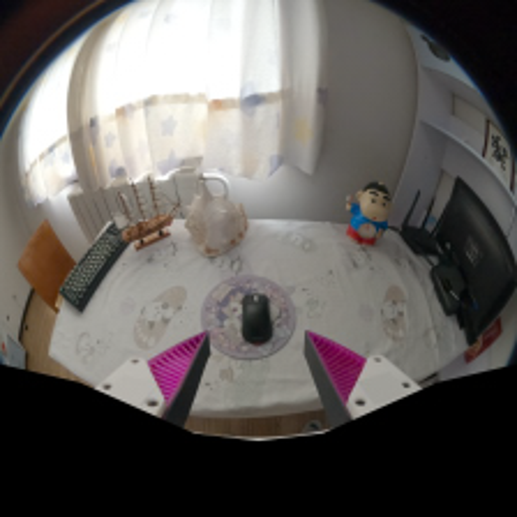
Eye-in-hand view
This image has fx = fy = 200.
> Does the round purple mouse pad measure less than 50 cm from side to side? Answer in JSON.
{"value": true}
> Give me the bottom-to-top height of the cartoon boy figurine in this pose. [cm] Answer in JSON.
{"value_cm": 21.3}
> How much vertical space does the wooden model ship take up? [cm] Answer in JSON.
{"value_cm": 14.4}
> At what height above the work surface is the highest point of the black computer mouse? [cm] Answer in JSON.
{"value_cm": 3.9}
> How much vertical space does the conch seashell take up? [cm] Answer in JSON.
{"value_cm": 13.8}
